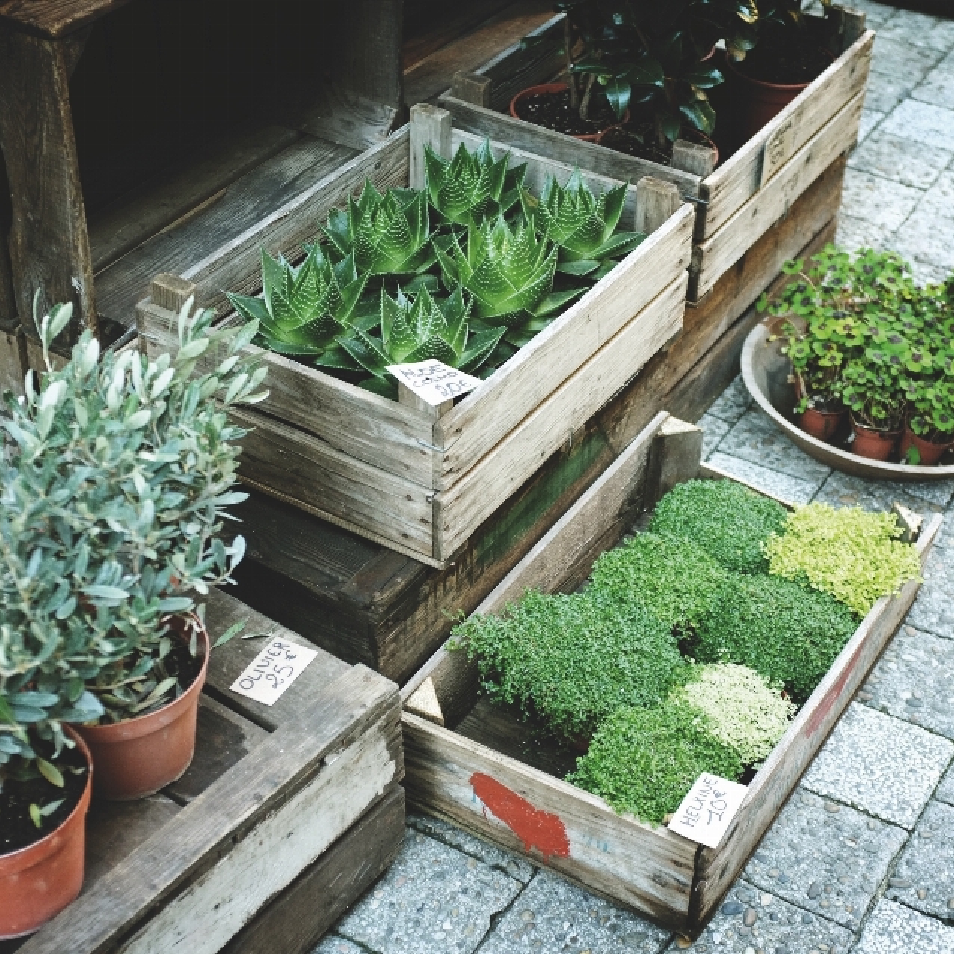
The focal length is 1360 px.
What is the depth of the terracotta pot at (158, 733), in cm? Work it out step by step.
Endpoints: (195, 617), (94, 796)
Real span ≈ 39.5 cm
Apparent span = √((195 − 94)² + (796 − 617)²) = 206 px
Distance from the camera = focal length × real span ÷ apparent span = 1360 × 39.5 ÷ 206 = 260.8 cm
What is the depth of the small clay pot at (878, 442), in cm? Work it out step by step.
Endpoints: (851, 422), (898, 435)
Real span ≈ 15.3 cm
Apparent span = √((898 − 851)² + (435 − 422)²) = 49 px
Distance from the camera = focal length × real span ÷ apparent span = 1360 × 15.3 ÷ 49 = 424.7 cm
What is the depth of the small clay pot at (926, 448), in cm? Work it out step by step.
Endpoints: (903, 430), (953, 442)
Real span ≈ 15.9 cm
Apparent span = √((953 − 903)² + (442 − 430)²) = 51 px
Distance from the camera = focal length × real span ÷ apparent span = 1360 × 15.9 ÷ 51 = 424.0 cm
